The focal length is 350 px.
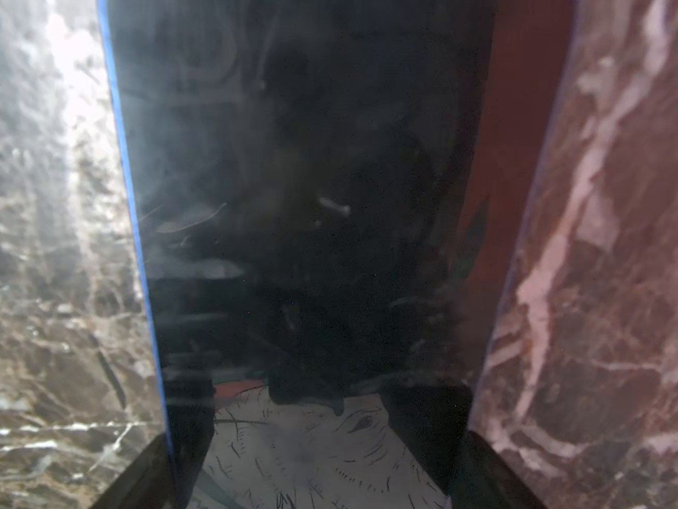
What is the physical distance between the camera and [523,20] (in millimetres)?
59

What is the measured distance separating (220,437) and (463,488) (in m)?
0.059

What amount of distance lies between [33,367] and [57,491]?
0.044m

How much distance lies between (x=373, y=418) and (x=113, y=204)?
0.072 metres

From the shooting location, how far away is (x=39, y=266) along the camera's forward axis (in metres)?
0.068

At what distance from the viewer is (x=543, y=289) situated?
3.24 inches

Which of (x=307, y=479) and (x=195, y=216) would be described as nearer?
(x=195, y=216)

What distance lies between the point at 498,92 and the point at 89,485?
13.9 cm

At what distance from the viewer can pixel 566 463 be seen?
10.9cm

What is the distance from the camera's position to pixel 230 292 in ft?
0.230

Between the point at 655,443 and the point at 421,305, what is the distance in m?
0.089

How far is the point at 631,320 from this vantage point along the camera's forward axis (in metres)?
0.088

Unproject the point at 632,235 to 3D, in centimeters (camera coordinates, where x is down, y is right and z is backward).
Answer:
(-0.4, 6.1, -7.9)

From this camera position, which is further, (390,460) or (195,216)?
(390,460)

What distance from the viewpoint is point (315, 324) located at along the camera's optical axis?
0.244 ft

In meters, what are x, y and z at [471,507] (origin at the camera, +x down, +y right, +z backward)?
(0.053, 0.030, -0.082)

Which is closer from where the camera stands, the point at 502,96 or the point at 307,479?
the point at 502,96

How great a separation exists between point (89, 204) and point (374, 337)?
0.064 meters

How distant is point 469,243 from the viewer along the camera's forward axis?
73 millimetres

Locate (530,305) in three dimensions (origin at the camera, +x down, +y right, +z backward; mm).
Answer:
(11, 43, -84)

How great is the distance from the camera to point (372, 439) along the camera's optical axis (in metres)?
0.086
